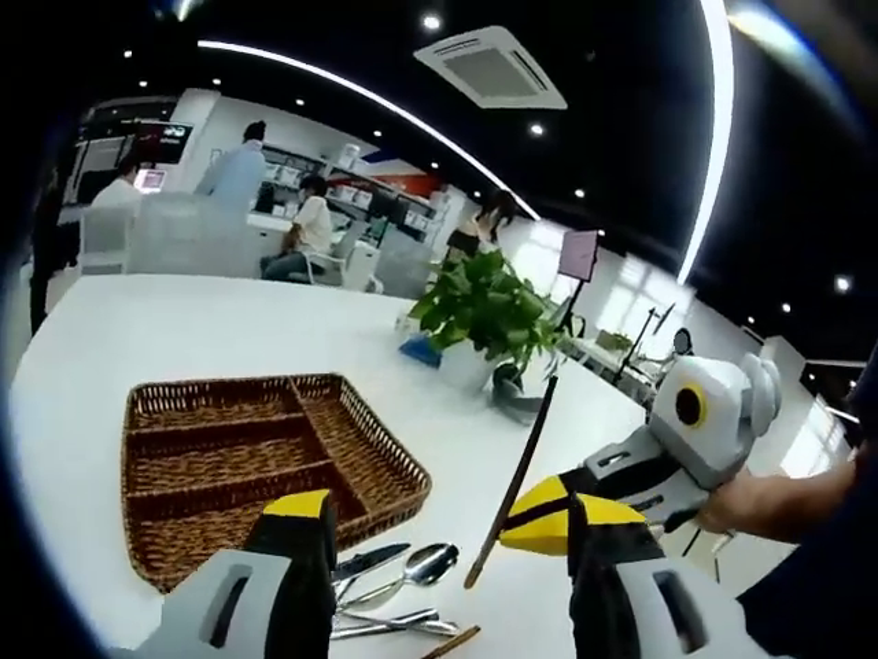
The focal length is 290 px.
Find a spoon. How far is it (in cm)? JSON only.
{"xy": [431, 562], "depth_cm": 25.0}
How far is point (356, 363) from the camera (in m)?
0.612
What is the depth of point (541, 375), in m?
1.091
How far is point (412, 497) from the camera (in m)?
0.287
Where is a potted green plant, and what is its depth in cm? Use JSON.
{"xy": [483, 315], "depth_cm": 58.3}
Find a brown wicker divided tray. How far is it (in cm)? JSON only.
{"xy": [214, 449], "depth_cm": 24.5}
